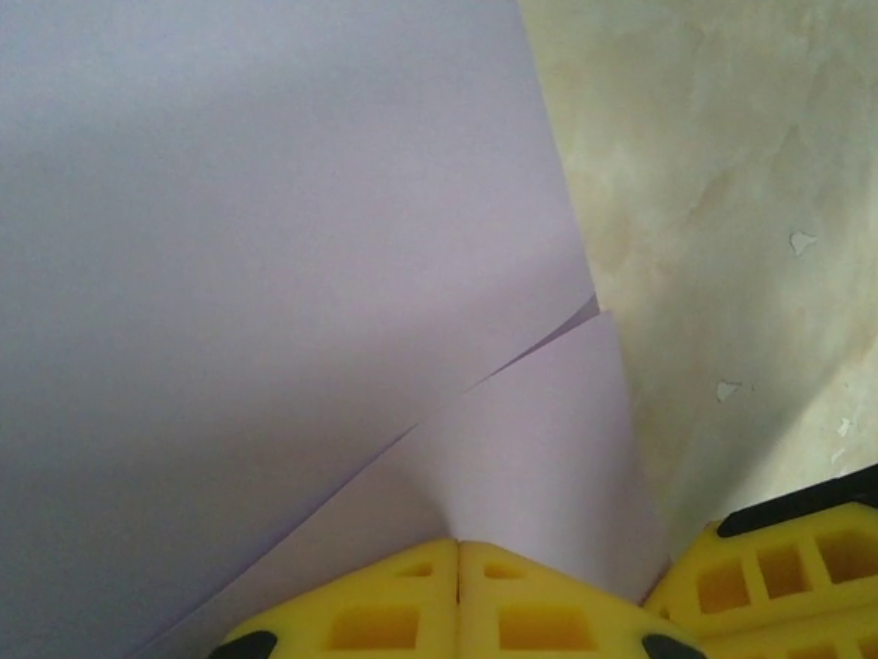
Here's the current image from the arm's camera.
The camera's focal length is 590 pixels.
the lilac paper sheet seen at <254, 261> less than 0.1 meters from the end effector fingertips yes
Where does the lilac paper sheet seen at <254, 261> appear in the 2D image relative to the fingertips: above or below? above
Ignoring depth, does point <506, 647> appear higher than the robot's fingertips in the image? no
